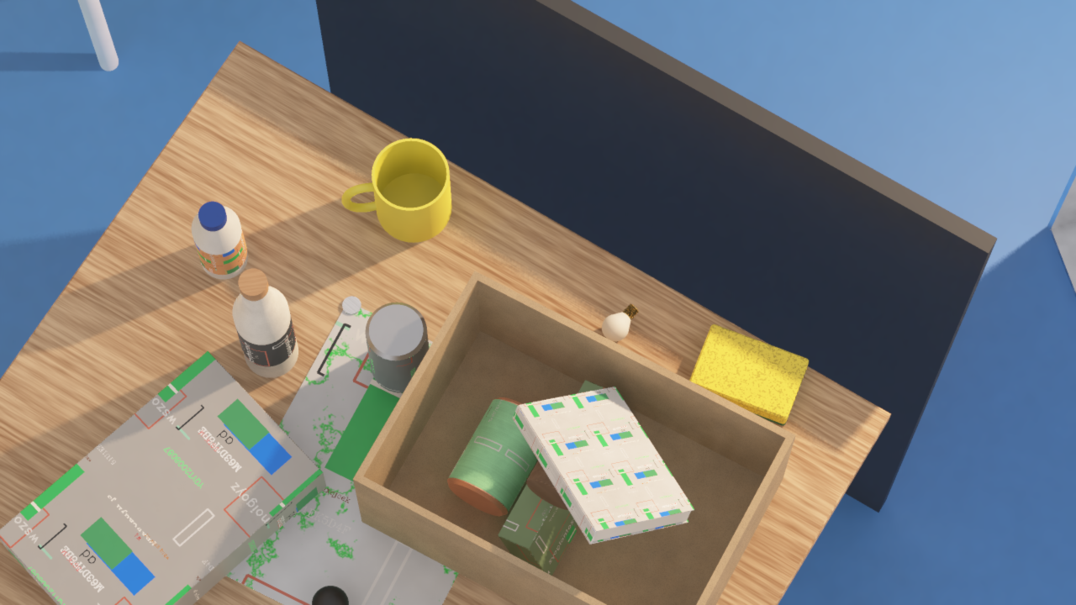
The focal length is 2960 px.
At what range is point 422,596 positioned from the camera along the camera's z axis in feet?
10.437

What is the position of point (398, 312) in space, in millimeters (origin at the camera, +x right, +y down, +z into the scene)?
(-149, 10, 3158)

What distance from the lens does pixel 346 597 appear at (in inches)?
124.11

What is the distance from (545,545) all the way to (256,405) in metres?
0.349

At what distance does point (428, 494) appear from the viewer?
126.59 inches

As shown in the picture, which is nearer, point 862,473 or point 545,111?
point 545,111

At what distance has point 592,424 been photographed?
3069 mm

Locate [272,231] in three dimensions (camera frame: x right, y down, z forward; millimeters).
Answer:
(-298, -80, 3320)

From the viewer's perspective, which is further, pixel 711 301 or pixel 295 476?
pixel 711 301

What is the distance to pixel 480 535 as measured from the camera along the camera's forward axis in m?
3.200

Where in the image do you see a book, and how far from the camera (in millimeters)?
(603, 465), 3032 millimeters

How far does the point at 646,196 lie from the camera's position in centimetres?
356.0

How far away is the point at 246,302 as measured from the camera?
308.0 centimetres

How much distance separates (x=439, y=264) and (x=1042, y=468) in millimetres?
1203

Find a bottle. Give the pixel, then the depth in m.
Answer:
(219, 240), 3.205 m

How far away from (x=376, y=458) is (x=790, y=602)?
1.166 metres

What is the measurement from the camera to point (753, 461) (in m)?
3.192

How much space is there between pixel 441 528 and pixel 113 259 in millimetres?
541

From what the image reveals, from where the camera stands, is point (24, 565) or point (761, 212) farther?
point (761, 212)
